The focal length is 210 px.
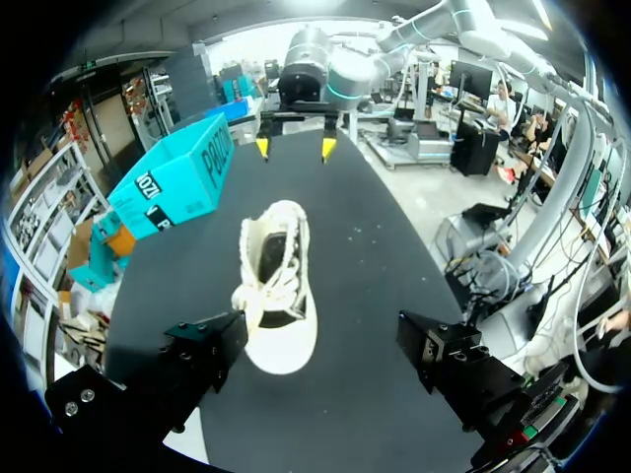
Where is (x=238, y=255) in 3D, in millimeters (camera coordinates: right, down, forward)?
(-148, 23, 348)

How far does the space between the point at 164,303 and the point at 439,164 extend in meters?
2.335

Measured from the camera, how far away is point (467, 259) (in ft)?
2.787

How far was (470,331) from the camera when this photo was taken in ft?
0.216

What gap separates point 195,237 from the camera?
0.390 meters

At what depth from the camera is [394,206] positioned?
15.65 inches

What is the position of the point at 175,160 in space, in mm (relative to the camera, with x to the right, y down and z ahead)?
(-292, -165, 318)

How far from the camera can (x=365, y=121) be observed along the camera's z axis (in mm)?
2687

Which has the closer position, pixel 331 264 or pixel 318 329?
pixel 318 329

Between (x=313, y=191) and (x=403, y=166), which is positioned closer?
(x=313, y=191)

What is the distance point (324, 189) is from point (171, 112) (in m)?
3.939

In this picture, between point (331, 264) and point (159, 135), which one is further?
point (159, 135)

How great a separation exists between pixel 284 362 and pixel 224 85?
209.7cm

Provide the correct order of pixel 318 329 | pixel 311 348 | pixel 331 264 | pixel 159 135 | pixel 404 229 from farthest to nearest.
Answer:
pixel 159 135 > pixel 404 229 > pixel 331 264 > pixel 318 329 > pixel 311 348

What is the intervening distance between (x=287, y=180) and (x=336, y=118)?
21.6cm

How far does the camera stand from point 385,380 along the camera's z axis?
0.203 metres

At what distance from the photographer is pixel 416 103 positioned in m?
1.589

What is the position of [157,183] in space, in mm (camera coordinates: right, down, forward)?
(-357, -128, 334)

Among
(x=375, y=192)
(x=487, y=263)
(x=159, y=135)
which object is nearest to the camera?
(x=375, y=192)

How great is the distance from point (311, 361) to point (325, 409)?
2.62 inches

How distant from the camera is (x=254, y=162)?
1.899ft

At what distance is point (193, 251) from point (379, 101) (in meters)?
3.300

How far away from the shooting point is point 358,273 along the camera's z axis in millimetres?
306
